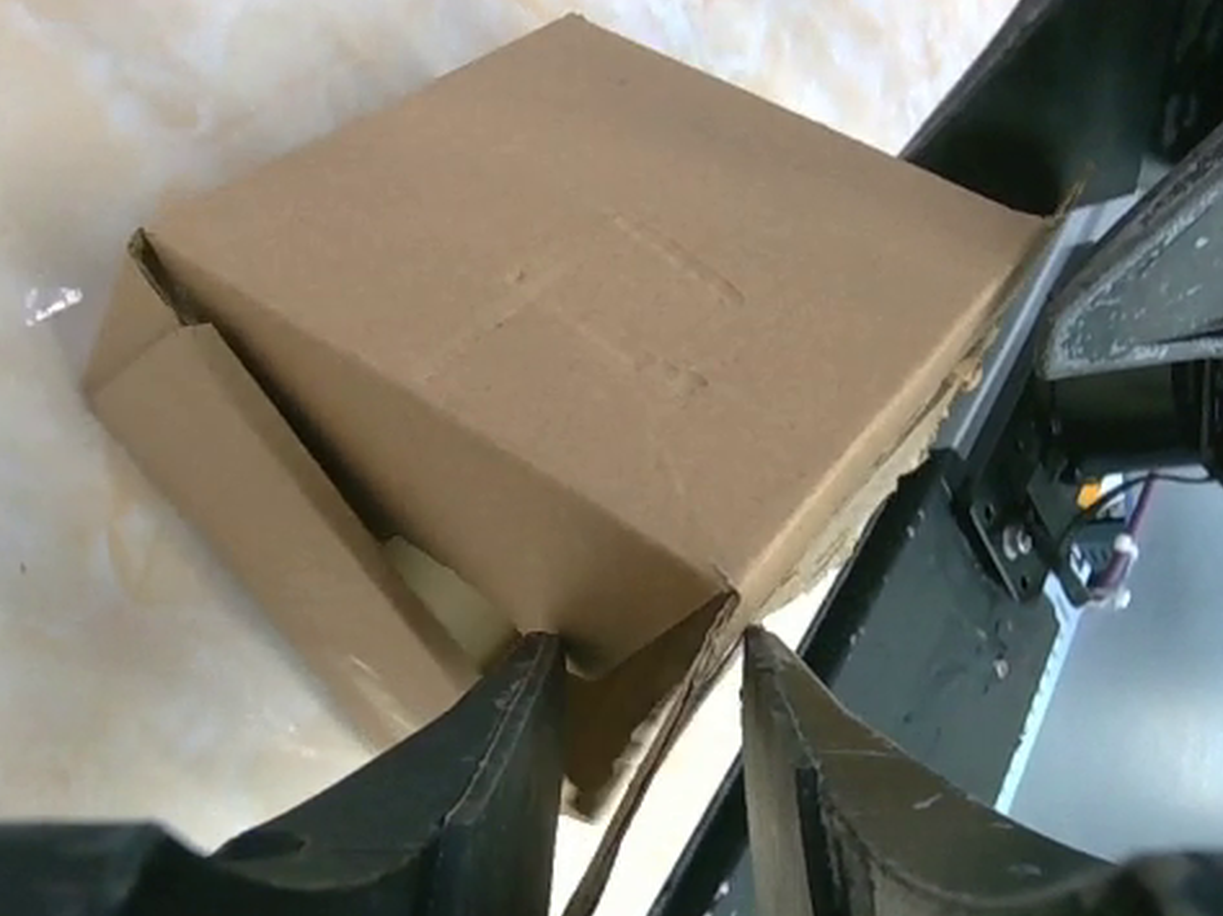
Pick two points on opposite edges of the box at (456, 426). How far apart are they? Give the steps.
Actual span ≈ 13.2 cm
Edge pixels: (274, 617), (767, 103)
Apparent span = √((767 − 274)² + (617 − 103)²) = 712 px
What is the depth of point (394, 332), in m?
0.135
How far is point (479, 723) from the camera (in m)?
0.105
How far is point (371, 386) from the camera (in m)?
0.133
